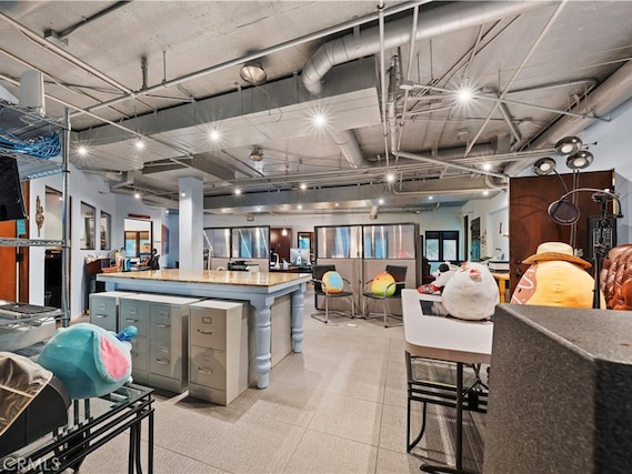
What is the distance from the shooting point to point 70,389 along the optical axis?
2.87 ft

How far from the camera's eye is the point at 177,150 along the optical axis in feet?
12.8

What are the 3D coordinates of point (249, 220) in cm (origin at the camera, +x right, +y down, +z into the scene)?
(-285, -70, 1145)

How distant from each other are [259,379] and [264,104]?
2.81m

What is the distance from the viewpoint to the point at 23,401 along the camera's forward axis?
0.68 meters

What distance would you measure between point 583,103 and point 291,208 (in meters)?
6.10

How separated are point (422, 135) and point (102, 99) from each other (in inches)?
175

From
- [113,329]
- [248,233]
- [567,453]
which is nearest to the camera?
[567,453]

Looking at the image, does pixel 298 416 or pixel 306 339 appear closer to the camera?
pixel 298 416

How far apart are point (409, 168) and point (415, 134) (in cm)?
76

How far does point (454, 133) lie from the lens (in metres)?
4.42

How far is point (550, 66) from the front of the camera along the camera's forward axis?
276 centimetres

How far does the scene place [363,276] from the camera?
5.83 meters

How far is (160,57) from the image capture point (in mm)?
2452

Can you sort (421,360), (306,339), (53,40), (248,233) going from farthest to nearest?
(248,233) > (306,339) > (421,360) > (53,40)

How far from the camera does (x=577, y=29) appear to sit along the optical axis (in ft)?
7.56

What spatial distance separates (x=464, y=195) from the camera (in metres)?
6.66

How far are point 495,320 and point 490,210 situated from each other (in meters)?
7.52

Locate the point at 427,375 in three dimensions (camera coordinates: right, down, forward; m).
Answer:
(1.19, 1.51, 3.04)

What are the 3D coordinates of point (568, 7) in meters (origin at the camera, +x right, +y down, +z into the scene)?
(1.81, -1.66, 2.08)

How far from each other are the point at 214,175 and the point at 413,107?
3873mm

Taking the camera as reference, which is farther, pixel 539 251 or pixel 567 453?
pixel 539 251
